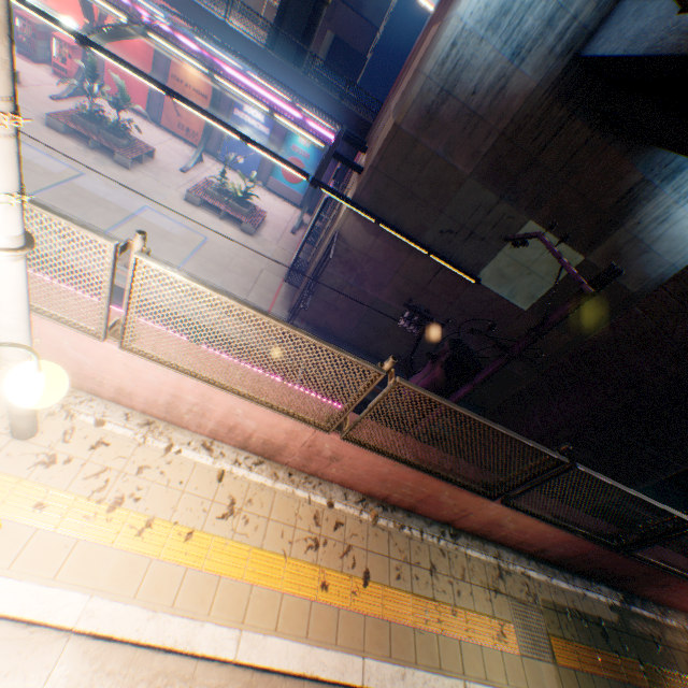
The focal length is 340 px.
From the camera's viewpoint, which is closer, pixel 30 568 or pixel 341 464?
pixel 30 568

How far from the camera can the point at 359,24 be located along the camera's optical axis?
33969 millimetres

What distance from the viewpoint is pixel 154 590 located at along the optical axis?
320 centimetres

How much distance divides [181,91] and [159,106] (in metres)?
1.93

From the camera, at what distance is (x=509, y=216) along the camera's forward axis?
13055 millimetres

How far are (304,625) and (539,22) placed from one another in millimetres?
14658

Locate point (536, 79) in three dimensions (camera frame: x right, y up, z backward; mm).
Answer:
(5855, 8040, -10438)

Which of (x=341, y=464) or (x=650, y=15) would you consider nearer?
(x=341, y=464)

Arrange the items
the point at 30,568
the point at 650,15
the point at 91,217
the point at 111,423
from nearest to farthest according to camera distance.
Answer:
the point at 30,568, the point at 111,423, the point at 650,15, the point at 91,217

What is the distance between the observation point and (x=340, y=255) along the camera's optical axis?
48.1 feet

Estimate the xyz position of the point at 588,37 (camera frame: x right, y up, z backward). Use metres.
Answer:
(6.94, 8.71, -9.77)

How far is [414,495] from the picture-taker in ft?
15.9

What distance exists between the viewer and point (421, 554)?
15.9ft

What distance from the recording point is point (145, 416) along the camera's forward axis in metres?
4.15

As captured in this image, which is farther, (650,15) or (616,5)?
(616,5)

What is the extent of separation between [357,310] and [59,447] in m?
13.6

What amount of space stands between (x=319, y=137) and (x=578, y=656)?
25.5 metres

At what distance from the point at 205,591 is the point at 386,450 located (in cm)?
233

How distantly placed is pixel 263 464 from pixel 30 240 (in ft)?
11.0

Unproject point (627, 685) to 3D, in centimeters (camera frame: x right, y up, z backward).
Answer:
(420, -506, -510)

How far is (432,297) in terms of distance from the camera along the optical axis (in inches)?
613

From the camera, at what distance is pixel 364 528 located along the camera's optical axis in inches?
183

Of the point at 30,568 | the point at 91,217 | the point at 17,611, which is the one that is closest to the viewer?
the point at 17,611
